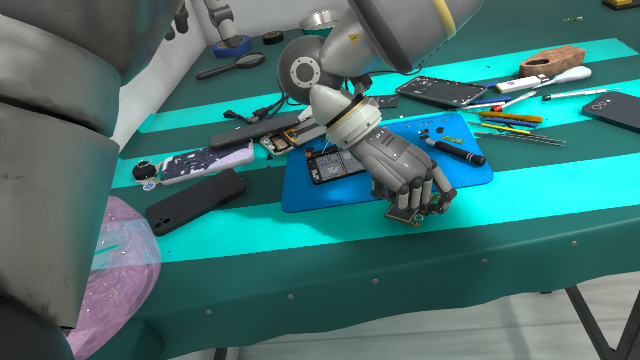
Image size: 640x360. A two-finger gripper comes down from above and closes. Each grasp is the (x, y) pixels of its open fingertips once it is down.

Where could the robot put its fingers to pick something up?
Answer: [[442, 164], [468, 147]]

